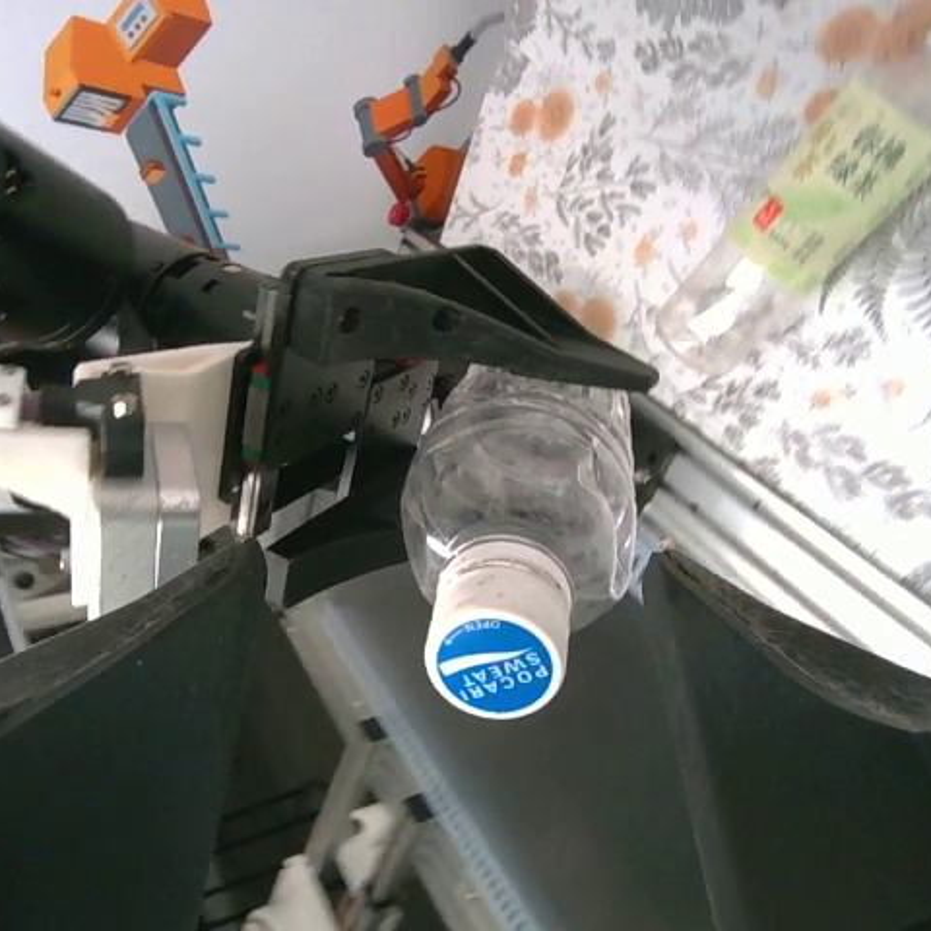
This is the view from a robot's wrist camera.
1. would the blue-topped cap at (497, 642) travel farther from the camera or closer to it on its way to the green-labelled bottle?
Farther.
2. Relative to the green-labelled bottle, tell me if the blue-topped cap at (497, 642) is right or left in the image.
Left.
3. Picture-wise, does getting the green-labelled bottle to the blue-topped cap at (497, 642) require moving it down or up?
Down.
